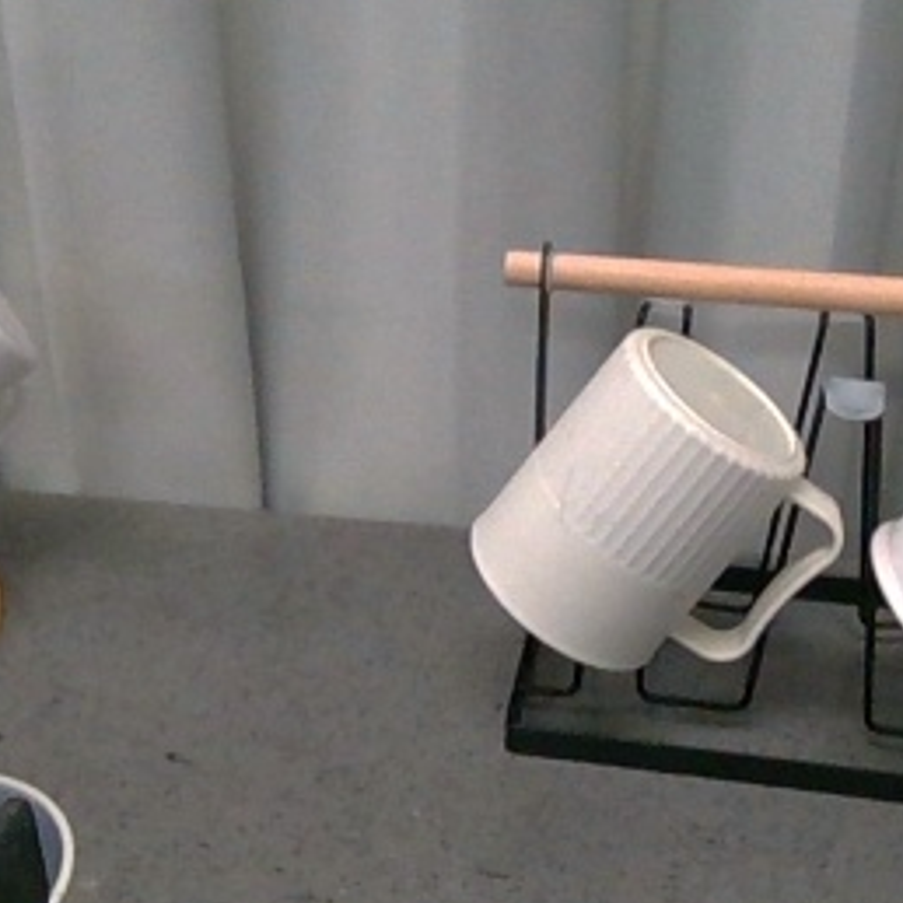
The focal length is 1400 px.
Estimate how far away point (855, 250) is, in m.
0.591
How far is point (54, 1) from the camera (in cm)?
56.0
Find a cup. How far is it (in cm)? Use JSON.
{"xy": [656, 481], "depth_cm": 45.2}
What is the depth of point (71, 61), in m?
0.575
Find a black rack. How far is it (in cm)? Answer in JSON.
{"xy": [834, 708], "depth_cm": 55.6}
